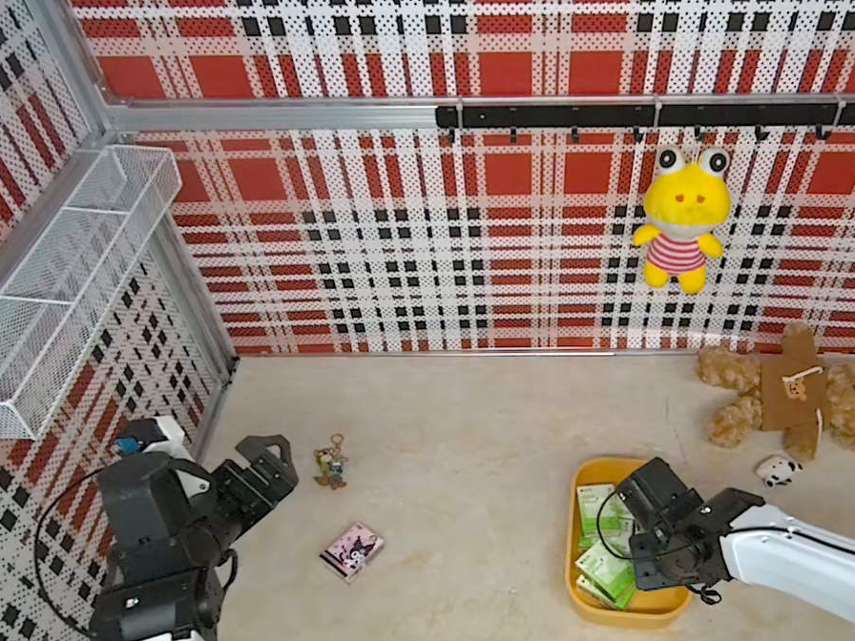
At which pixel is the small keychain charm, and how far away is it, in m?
(332, 471), 1.075 m
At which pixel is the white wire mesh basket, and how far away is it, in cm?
(8, 370), 70.5 cm
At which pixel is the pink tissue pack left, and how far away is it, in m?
(357, 547), 0.972 m
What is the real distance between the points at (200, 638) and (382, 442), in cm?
61.5
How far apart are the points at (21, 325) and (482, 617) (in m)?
0.624
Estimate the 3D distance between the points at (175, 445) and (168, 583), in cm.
17.6
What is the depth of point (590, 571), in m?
0.912
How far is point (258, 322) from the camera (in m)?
1.234
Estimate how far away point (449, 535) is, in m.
1.013
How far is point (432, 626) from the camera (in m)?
0.928
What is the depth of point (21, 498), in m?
0.785
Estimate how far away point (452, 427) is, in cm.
115.3
